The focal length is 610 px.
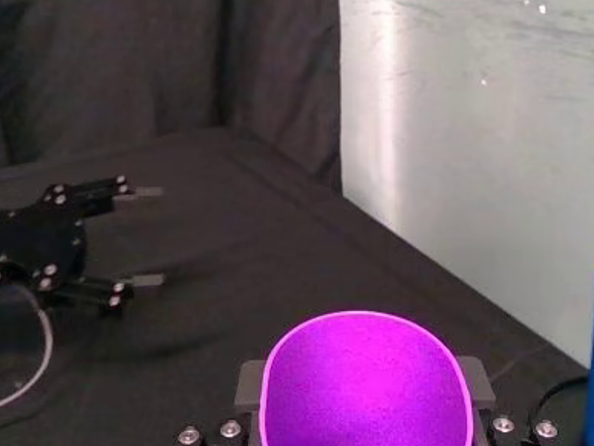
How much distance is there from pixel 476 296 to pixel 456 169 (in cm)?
44.6

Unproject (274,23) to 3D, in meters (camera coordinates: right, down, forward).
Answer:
(-0.033, -0.297, 0.884)

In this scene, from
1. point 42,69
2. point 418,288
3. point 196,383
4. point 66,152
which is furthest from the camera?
point 66,152

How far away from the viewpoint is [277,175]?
0.739m

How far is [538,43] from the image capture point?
72.3cm

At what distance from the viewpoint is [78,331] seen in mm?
490

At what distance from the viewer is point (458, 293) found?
524mm

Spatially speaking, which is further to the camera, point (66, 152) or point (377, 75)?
point (377, 75)

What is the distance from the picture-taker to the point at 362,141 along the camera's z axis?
1.163 metres

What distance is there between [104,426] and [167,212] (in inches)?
11.67

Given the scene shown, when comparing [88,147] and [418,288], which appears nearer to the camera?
[418,288]

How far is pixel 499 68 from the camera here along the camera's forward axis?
78.9 cm

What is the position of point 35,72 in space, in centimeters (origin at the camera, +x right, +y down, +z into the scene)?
(-33.1, -19.1, 76.2)

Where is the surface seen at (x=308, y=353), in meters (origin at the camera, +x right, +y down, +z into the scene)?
(0.003, 0.036, 0.168)

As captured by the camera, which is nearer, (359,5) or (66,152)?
(66,152)

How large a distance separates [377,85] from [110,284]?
2.569ft

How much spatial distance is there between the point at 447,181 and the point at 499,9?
0.289 meters

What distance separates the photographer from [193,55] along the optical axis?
2.746 ft

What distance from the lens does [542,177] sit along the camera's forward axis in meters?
0.773

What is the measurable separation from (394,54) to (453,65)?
150mm

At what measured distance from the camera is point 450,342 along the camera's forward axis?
46.9 centimetres

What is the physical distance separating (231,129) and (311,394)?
29.09 inches

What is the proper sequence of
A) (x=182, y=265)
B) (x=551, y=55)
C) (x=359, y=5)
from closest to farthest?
(x=182, y=265), (x=551, y=55), (x=359, y=5)
